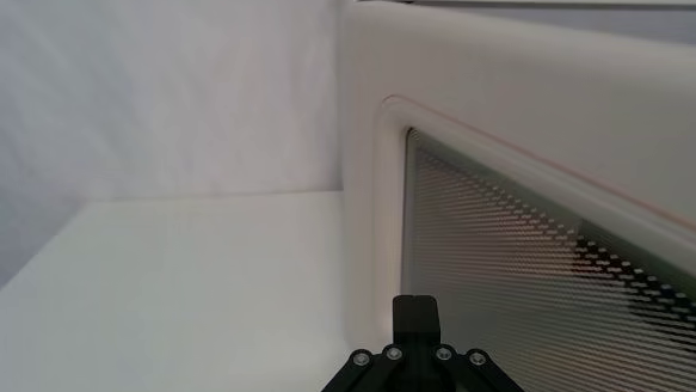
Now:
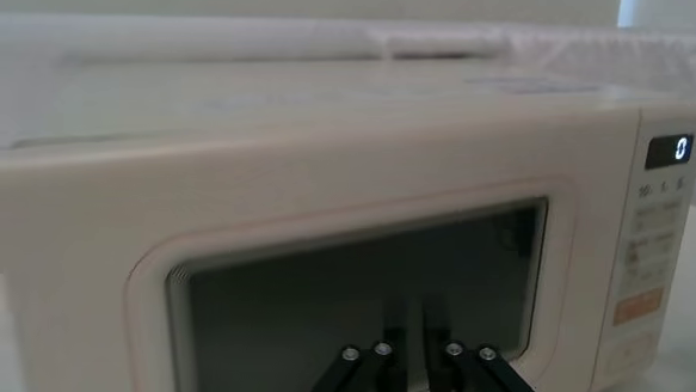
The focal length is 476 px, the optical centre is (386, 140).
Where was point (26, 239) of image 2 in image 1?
[365, 61]
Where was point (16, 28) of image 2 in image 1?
out of view
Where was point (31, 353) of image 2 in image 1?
[356, 144]
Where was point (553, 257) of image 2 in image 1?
out of view
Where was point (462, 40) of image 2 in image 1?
out of view
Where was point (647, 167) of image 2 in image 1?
out of view
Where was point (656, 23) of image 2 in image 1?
out of view
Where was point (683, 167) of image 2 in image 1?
out of view
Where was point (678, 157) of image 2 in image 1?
out of view
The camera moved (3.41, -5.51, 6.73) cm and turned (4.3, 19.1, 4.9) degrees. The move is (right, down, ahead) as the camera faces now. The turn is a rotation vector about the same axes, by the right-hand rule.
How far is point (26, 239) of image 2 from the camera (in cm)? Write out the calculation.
Match in image 1: (365, 61)
Lens distortion: small
Corrected for the turn = (365, 61) rotated by (-4.3, -19.1, -4.9) degrees = (193, 102)
Disparity in x = 193 - 26 = 167 px
Pixels from centre = 193 - 386 = -193 px
Depth = (focal length × move right - pixels from centre × move ahead) / disparity = (476 × 3.41 - (-193) × 6.73) / 167 = (1623.16 - (-1298.89)) / 167 = 2922.05 / 167 = 17.5 cm
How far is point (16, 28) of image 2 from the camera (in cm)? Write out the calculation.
Match in image 1: out of view, so can't triangulate
Estimated depth ≈ 38.6 cm
